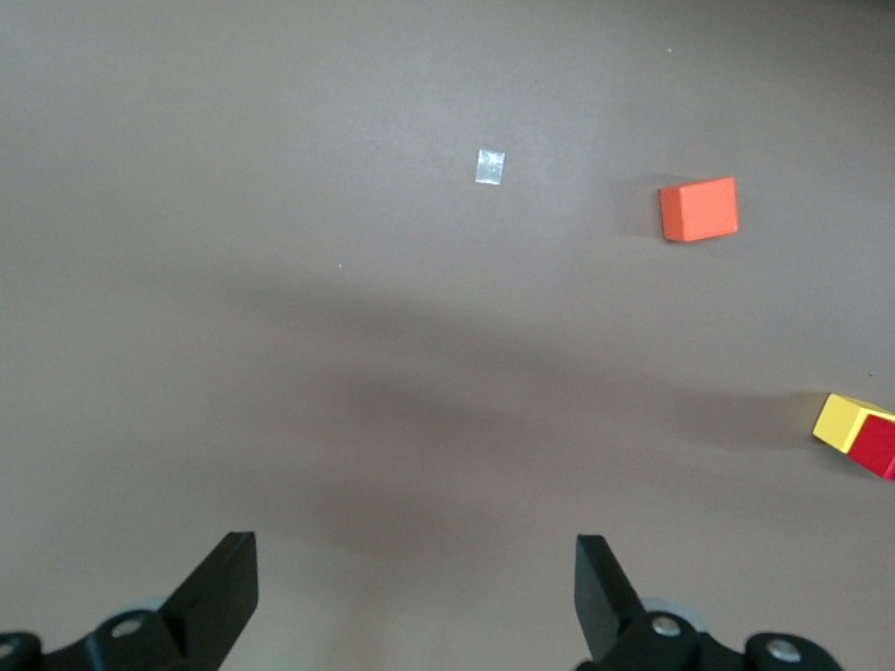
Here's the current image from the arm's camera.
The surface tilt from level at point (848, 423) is 86°.
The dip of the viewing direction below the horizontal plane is 78°.
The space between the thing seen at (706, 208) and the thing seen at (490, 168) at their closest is 14.7 cm.
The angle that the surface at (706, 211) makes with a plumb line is 89°.
